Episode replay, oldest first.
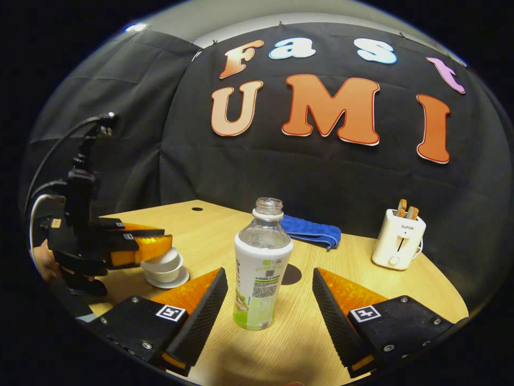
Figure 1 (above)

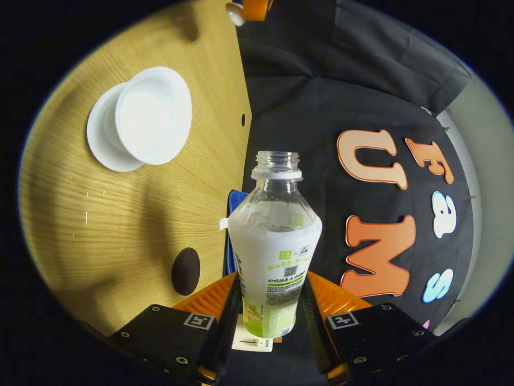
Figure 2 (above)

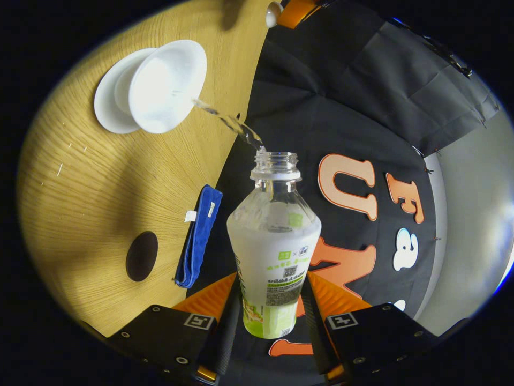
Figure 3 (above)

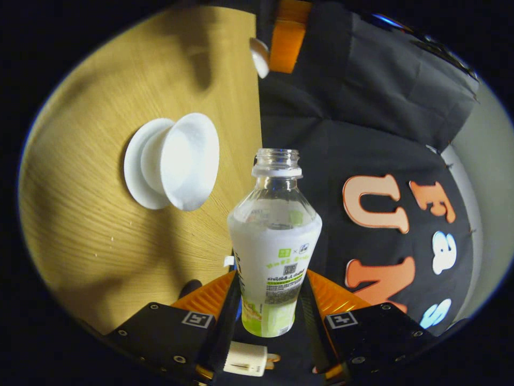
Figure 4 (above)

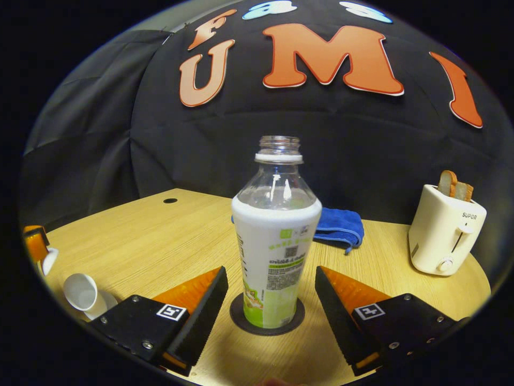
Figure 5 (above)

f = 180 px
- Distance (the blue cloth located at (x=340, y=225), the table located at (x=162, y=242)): 372 millimetres.
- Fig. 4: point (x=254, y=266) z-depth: 87 millimetres.
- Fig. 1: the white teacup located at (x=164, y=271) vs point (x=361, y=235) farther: Point (x=361, y=235).
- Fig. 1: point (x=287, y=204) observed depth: 634 millimetres.
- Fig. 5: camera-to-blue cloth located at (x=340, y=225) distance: 311 millimetres.
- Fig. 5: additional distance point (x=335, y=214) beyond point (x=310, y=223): 279 millimetres.
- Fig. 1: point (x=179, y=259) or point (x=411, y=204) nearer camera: Point (x=179, y=259).
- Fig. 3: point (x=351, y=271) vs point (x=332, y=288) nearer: Point (x=332, y=288).
